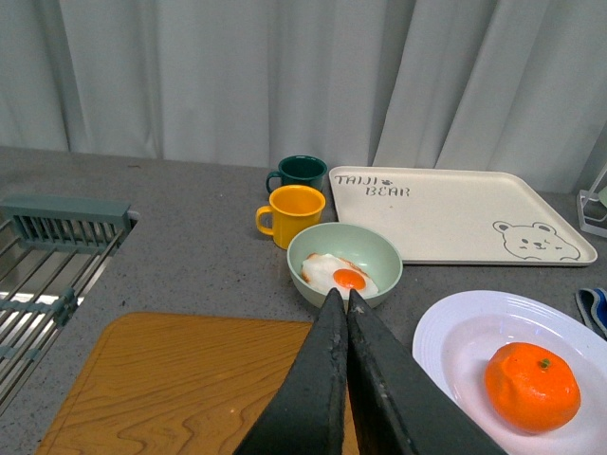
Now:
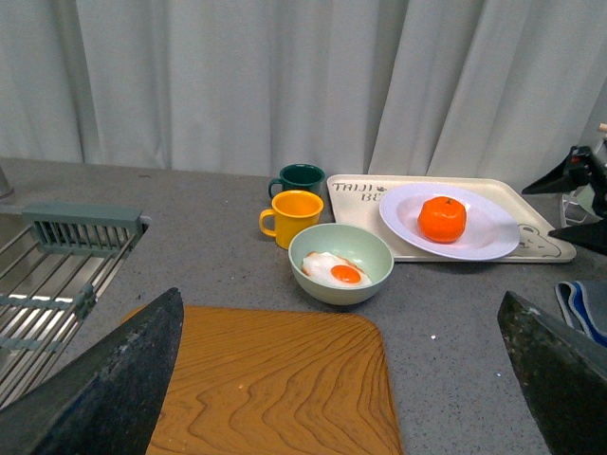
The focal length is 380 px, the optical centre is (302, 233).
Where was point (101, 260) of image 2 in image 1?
[87, 257]
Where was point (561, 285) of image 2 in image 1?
[582, 292]
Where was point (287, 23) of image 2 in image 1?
[288, 0]
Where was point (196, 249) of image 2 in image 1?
[187, 249]
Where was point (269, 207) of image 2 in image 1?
[267, 203]
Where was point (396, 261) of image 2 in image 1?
[405, 263]
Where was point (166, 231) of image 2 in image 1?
[155, 228]
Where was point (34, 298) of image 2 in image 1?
[15, 297]
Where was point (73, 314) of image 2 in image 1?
[52, 320]
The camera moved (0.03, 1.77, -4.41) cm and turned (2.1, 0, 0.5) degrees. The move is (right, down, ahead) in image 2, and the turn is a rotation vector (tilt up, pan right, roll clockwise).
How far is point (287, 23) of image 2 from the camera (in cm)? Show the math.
In image 1: (288, 0)
Lens distortion: small
Without the rotation = (288, 0) rotated by (-2.1, 0, -0.5) degrees = (286, 19)
Disparity in y = 19 - 23 = -4 px, too small to triangulate
Depth: about 62.9 cm
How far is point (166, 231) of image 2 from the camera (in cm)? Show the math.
In image 1: (155, 228)
Lens distortion: small
Without the rotation = (155, 228) rotated by (-2.1, 0, -0.5) degrees = (155, 243)
Disparity in y = 243 - 231 = 12 px
Pixels from centre = 243 - 233 = 10 px
Depth = (focal length * move down - pixels from centre * move ahead) / disparity = (380 * 1.77 - 10 * (-4.41)) / 12 = (672.6 - (-44.1)) / 12 = 716.7 / 12 = 59.7 cm
